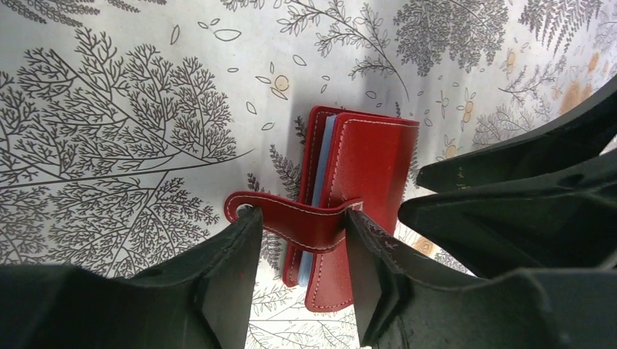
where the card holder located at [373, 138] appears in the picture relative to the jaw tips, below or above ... above
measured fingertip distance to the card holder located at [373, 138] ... 0.050 m
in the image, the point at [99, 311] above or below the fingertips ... below
